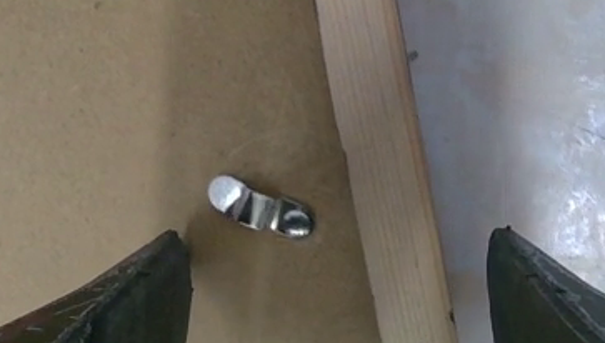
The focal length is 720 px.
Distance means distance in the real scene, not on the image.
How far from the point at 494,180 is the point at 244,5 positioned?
2.53 inches

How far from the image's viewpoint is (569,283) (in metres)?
0.109

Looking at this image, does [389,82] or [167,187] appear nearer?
[389,82]

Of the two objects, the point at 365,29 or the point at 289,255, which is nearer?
the point at 365,29

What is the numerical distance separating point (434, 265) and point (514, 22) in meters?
0.052

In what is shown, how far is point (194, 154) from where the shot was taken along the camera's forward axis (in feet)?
0.510

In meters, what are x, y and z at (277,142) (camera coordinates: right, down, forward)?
(-0.005, -0.006, 0.153)

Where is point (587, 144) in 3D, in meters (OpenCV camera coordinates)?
(0.060, -0.006, 0.148)

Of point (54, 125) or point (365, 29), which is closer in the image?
point (365, 29)

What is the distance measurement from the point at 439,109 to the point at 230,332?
68mm

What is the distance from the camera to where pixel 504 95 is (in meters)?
0.148

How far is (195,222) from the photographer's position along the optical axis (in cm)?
15.9

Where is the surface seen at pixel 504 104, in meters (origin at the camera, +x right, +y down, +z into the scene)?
(0.043, -0.014, 0.148)

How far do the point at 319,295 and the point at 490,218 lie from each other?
1.62 inches

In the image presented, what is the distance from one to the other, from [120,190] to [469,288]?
0.260ft

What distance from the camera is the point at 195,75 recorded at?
0.499 ft

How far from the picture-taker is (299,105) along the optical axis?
0.494ft

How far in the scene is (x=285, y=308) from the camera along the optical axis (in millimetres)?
161

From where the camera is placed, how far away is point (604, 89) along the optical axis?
145mm

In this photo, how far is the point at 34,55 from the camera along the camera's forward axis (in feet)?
0.515

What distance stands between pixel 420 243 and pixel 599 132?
0.045 metres
